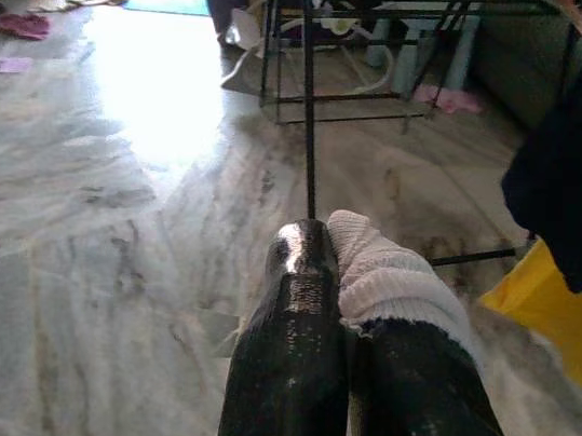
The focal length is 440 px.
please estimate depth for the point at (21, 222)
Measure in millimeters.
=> Estimated at 1069 millimeters.
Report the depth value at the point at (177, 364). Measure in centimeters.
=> The camera is 83.9 centimeters from the point at (177, 364).
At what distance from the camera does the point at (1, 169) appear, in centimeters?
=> Somewhere near 120.5 centimeters.
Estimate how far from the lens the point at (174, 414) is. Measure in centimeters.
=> Its depth is about 77.2 centimeters.
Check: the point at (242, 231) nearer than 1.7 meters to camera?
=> Yes.
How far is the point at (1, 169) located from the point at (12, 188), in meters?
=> roughly 0.094 meters
